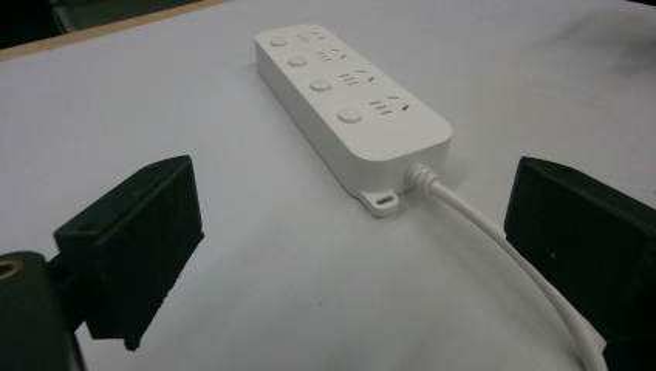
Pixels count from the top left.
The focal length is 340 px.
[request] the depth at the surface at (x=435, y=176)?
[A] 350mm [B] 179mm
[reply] B
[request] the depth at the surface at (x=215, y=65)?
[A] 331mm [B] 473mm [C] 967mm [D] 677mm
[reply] A
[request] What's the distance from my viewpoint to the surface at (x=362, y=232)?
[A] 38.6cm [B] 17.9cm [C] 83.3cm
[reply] B
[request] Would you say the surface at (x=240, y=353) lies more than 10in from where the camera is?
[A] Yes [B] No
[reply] B
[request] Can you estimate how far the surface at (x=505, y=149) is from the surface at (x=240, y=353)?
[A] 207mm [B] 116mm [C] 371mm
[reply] A
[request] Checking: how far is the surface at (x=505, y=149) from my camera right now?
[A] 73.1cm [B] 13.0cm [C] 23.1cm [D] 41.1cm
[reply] C
